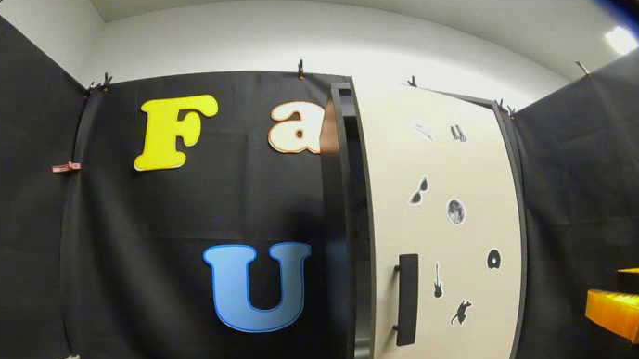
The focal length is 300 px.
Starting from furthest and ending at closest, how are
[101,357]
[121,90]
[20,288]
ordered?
[121,90] → [101,357] → [20,288]

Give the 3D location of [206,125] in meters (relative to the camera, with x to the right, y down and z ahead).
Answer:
(-0.365, -0.218, 0.931)

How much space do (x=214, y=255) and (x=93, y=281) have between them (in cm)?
40.6

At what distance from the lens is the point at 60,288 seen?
554 mm

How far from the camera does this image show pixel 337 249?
0.573m

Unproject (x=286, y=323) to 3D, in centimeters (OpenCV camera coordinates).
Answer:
(-9.0, 48.9, 79.2)

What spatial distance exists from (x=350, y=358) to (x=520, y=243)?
0.432m

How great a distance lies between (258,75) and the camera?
1.032 meters

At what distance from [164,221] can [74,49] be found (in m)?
1.021

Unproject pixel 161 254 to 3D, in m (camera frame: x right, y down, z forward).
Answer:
(-0.473, 0.243, 0.773)

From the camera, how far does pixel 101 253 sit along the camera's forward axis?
690mm

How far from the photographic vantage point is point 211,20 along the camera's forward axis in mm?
1124

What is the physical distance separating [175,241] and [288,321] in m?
0.449

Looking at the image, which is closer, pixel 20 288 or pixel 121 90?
pixel 20 288

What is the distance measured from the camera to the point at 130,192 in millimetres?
789

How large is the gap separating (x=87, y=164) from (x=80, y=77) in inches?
21.95

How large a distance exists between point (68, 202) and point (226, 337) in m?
0.708

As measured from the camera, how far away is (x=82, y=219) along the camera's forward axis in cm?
69.0

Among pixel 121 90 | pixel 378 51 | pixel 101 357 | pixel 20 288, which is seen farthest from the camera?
pixel 378 51

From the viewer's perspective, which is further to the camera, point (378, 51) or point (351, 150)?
point (378, 51)

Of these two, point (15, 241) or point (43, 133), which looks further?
point (43, 133)

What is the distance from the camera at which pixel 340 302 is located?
0.515m

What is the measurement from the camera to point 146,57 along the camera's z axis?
3.278 ft
